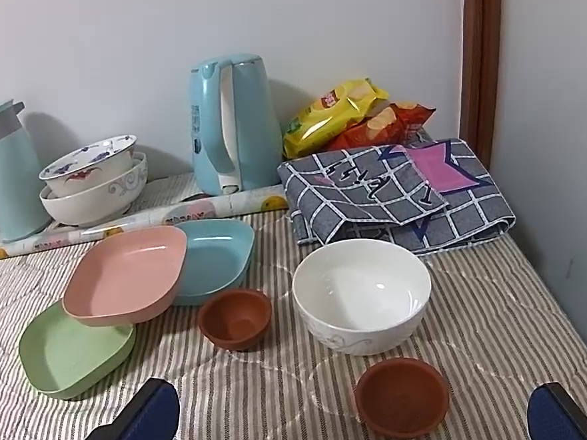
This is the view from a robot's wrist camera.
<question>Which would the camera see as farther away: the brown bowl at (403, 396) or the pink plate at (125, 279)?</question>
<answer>pink plate</answer>
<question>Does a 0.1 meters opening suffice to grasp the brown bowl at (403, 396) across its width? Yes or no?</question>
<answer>Yes.</answer>
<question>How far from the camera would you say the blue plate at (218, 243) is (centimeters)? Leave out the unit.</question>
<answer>50.1</answer>
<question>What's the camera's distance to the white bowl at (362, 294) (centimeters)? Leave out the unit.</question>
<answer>40.1</answer>
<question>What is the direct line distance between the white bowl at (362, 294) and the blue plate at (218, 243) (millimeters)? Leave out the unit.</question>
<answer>214</answer>
